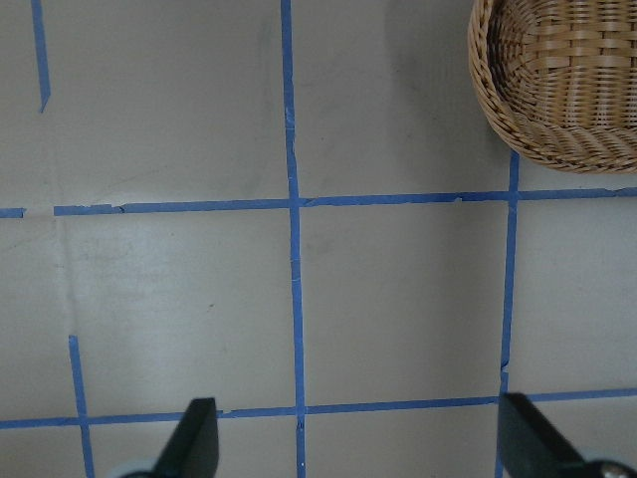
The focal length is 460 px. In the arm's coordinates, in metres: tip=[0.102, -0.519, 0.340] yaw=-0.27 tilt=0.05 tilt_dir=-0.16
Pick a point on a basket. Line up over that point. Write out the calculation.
Basket: at (553, 62)
Where the gripper would land: (318, 259)
Gap right in the image ≈ 0.239 m
Gap up in the image ≈ 0.197 m
Image right, in the arm's axes = (cos(yaw), sin(yaw)) = (cos(-0.27), sin(-0.27)) = (0.964, -0.267)
Image up, in the arm's axes = (-sin(yaw), cos(yaw)) = (0.267, 0.964)
Move = gap right × image right + gap up × image up = 0.239 × (0.964, -0.267) + 0.197 × (0.267, 0.964) = (0.283, 0.126) m
Target = tip + move = (0.102, -0.519) + (0.283, 0.126) = (0.385, -0.393) m
Distance to move = √(0.283² + 0.126²) = 0.310 m
Lined up already (within 0.02 m)? 0.310 ≥ 0.02, so no
